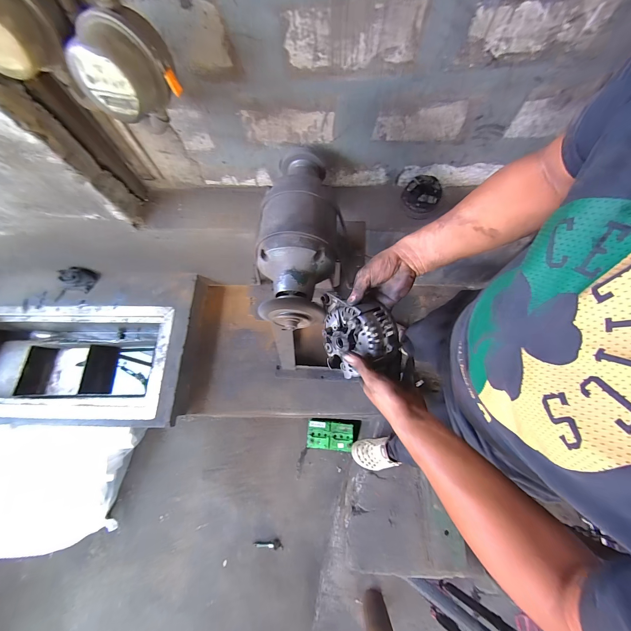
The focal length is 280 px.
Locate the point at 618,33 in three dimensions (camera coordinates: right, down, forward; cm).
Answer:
(69.8, -64.9, 64.3)

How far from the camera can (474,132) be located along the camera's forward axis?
2.892ft

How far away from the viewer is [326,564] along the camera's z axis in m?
1.716

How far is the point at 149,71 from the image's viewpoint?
0.575 m

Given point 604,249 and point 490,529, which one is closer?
point 604,249

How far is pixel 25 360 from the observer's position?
147.2cm

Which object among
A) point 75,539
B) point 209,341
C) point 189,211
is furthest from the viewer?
point 75,539

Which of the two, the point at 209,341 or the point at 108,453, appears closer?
the point at 209,341

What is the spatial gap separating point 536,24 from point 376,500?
159.4 centimetres

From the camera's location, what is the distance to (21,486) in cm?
171.0

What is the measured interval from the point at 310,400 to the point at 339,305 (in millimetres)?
954

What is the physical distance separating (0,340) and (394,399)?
7.488 feet

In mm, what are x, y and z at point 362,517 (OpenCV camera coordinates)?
(198, 853, 1180)

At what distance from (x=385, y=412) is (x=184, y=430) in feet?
6.407

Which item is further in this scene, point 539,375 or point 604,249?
point 539,375

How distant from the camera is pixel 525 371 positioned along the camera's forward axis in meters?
0.263

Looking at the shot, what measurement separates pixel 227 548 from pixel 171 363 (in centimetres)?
139.3

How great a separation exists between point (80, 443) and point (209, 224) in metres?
1.802

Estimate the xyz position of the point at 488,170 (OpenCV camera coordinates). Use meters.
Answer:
(0.633, -0.531, 1.021)

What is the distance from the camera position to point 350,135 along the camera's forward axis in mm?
914

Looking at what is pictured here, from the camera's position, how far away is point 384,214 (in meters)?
1.067

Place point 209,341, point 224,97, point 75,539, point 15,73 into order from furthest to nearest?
1. point 75,539
2. point 209,341
3. point 224,97
4. point 15,73

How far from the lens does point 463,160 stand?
97.7 cm
